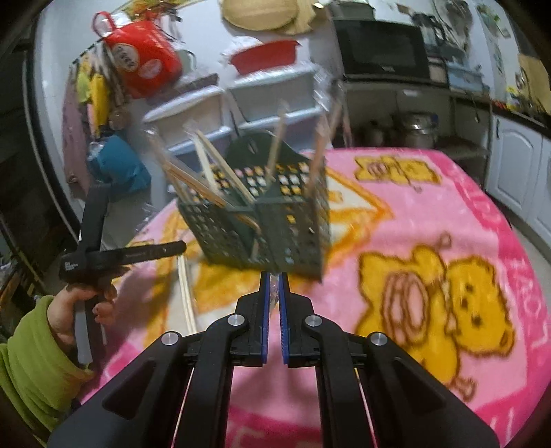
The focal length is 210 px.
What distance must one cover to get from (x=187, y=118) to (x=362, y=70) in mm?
685

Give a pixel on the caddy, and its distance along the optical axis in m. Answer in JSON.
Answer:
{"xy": [261, 221], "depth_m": 0.216}

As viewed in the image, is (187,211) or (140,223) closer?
(187,211)

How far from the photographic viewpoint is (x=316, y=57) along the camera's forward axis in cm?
75.1

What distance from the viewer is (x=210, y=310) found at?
0.236 meters

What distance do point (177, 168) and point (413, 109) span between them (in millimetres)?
1453

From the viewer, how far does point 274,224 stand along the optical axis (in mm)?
214

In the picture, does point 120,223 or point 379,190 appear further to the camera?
point 120,223

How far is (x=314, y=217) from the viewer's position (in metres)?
0.190

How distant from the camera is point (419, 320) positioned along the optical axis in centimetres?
15.9

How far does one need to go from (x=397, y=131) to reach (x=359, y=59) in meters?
0.428

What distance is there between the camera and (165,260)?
34.1cm

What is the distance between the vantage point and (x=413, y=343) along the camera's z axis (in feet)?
0.469

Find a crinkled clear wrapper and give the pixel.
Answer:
[273,287]

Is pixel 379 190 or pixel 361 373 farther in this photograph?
pixel 379 190

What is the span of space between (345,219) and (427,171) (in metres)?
0.289

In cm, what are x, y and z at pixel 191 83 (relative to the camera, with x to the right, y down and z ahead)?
(-31.5, -55.5, 63.4)

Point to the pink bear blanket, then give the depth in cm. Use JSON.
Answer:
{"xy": [430, 214], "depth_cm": 27.4}

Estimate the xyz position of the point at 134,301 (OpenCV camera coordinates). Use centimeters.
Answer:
(-22.3, 11.9, 27.0)

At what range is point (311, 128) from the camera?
75.0 cm
